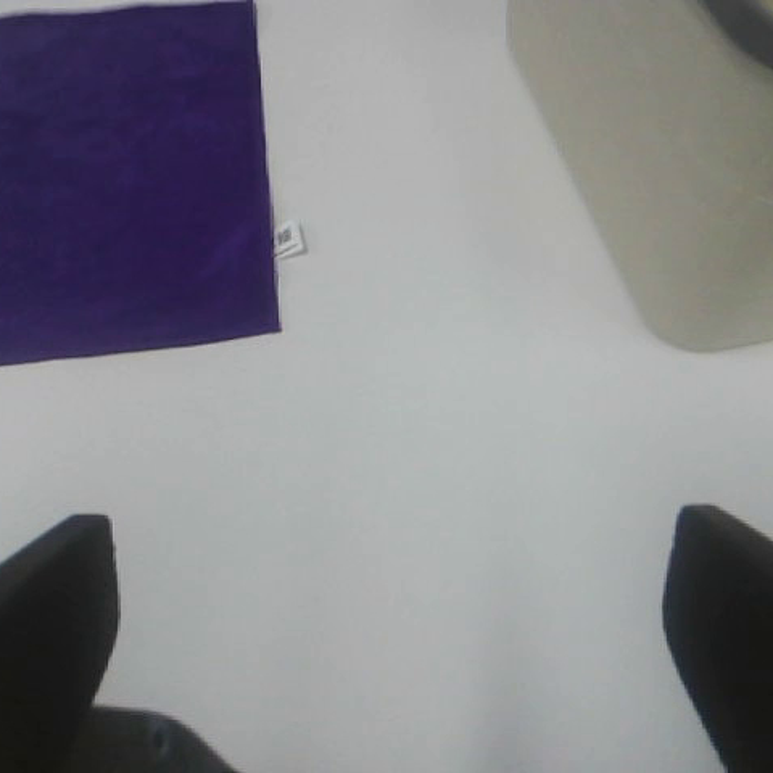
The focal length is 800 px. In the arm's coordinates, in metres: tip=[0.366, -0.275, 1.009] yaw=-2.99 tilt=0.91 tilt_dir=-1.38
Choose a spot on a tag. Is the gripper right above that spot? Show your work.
Tag: pixel (289, 240)
Where the gripper would land: (411, 747)
Offset right in the image ≈ -0.065 m
Offset up in the image ≈ 0.271 m
Image right, in the arm's axes = (cos(yaw), sin(yaw)) = (cos(-2.99), sin(-2.99)) = (-0.989, -0.151)
Image up, in the arm's axes = (-sin(yaw), cos(yaw)) = (0.151, -0.989)
Move = offset right · image right + offset up · image up = -0.065 · (-0.989, -0.151) + 0.271 · (0.151, -0.989) = (0.105, -0.258) m
New position = tip + move = (0.366, -0.275) + (0.105, -0.258) = (0.471, -0.533) m
Distance to move = √(0.105² + (-0.258)²) = 0.279 m
Lined up (within 0.02 m)? 0.279 ≥ 0.02, so no
